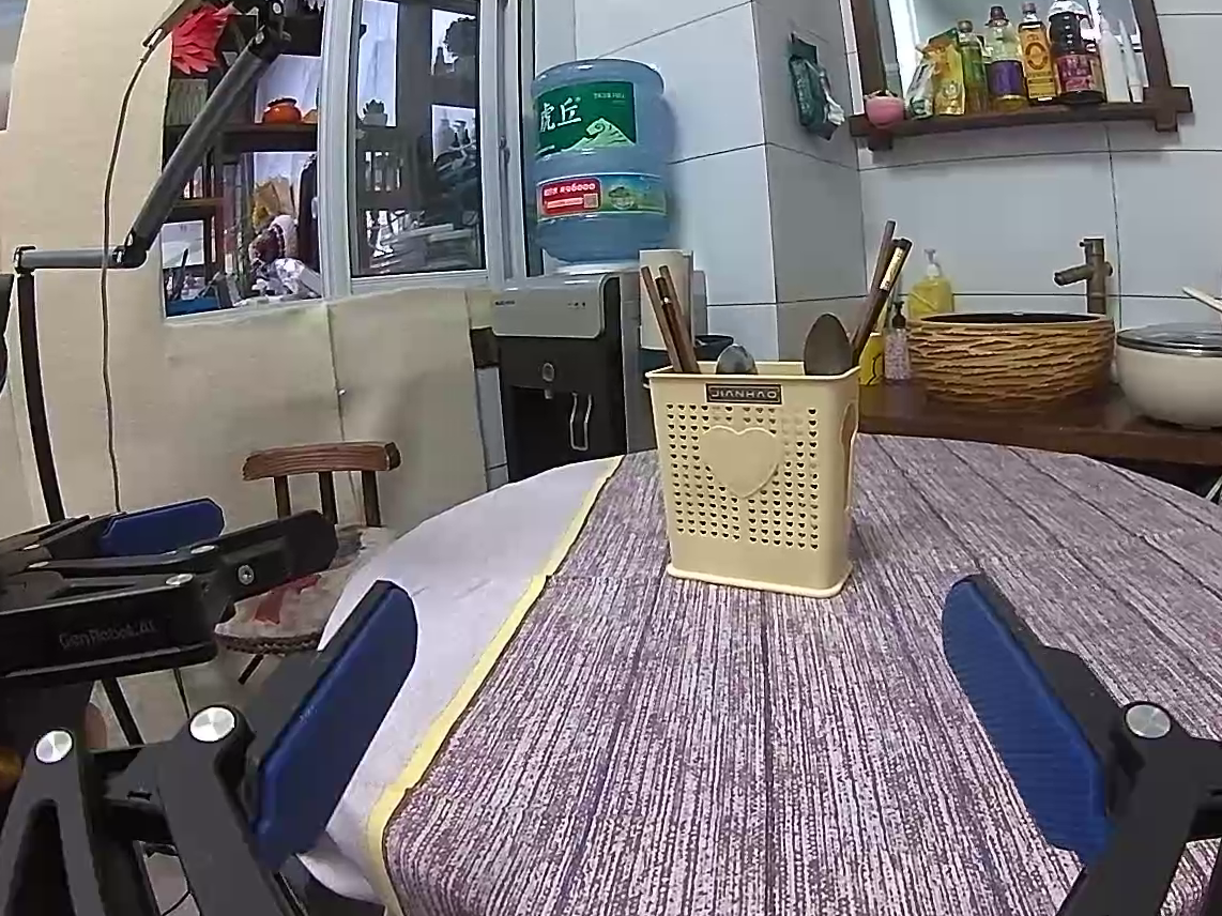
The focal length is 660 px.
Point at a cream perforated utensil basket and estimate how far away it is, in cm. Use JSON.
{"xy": [757, 454], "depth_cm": 43.6}
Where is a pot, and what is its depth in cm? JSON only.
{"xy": [1190, 377], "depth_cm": 69.1}
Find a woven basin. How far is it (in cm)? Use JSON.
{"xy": [971, 357], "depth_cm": 94.7}
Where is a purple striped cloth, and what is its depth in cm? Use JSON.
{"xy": [732, 826], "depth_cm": 22.9}
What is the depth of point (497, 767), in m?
0.270
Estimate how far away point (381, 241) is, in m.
1.172
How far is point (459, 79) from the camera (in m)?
1.266
